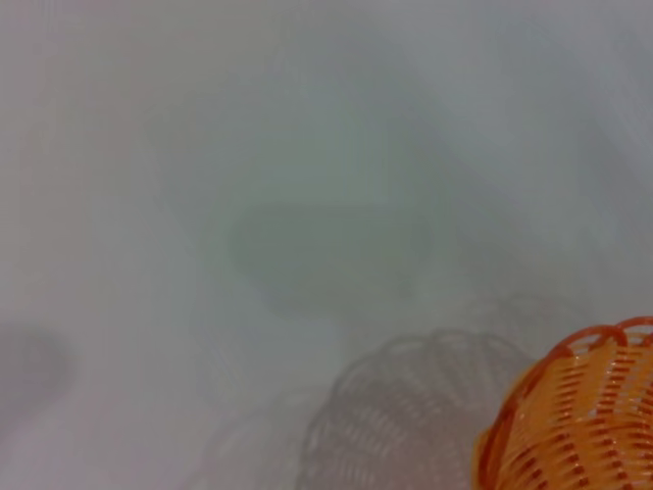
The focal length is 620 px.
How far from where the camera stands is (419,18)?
1.335ft

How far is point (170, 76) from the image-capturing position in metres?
0.301

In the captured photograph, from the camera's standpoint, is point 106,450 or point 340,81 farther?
point 340,81

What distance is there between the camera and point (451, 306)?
0.319 metres

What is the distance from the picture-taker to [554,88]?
455mm

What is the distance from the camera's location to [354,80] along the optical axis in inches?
13.95

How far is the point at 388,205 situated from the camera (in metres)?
0.325

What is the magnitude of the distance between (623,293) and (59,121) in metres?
0.336

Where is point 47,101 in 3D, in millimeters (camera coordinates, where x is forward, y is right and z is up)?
(280, -122, 65)

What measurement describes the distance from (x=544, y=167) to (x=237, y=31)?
21.3 cm

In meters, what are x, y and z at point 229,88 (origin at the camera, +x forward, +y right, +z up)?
(0.312, -0.045, 0.080)

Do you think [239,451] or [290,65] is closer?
[239,451]

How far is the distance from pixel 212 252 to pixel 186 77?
0.303 feet

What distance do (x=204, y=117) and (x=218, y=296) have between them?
9.0cm

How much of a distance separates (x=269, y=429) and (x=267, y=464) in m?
0.014

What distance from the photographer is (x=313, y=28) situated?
356 mm

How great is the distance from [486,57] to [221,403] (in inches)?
11.88

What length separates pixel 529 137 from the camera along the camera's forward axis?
1.350 feet

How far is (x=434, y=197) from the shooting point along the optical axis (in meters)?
0.344

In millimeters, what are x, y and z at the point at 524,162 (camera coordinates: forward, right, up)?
(397, 130, 54)

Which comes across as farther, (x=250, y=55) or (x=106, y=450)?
(x=250, y=55)
